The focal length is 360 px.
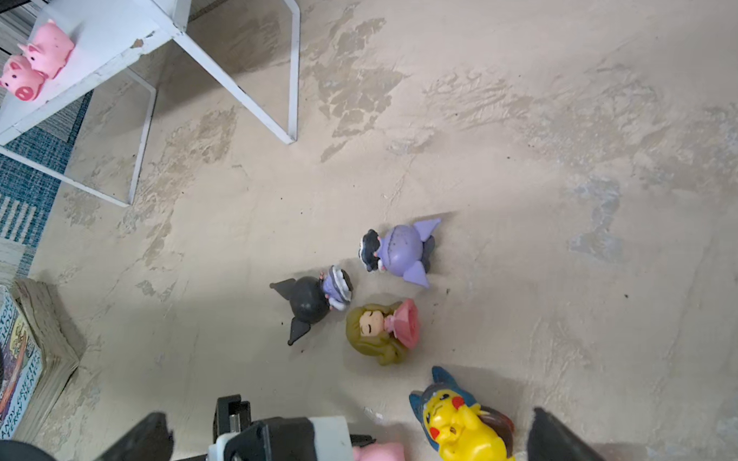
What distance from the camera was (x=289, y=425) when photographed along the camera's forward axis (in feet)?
0.471

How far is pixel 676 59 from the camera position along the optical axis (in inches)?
10.71

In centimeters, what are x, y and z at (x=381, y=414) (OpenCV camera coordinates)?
(0.9, 12.7, 27.0)

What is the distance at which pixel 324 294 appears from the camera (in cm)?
29.8

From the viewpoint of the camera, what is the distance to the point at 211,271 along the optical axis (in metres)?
0.395

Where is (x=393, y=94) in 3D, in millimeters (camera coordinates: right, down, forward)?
(24, -128, 370)

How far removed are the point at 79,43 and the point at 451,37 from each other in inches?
14.34

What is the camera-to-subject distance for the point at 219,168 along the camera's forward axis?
45.0 centimetres

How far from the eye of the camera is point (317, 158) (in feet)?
1.263

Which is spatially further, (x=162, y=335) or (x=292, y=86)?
(x=292, y=86)

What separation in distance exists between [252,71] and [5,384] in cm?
50.7

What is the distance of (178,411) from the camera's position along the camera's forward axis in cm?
35.0

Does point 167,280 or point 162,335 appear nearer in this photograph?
point 162,335

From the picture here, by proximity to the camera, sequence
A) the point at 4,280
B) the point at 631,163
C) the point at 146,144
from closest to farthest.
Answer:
1. the point at 631,163
2. the point at 146,144
3. the point at 4,280

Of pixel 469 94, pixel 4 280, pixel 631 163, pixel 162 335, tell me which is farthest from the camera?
pixel 4 280

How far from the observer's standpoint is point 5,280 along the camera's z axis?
0.605 meters

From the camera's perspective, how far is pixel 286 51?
472mm

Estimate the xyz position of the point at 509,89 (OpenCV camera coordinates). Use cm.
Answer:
(11.8, -11.2, 31.8)

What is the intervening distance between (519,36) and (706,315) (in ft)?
0.793

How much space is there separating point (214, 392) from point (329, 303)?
0.150 metres

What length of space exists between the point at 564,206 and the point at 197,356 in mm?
354

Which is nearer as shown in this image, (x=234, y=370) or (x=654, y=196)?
(x=654, y=196)

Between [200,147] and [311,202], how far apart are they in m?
0.218
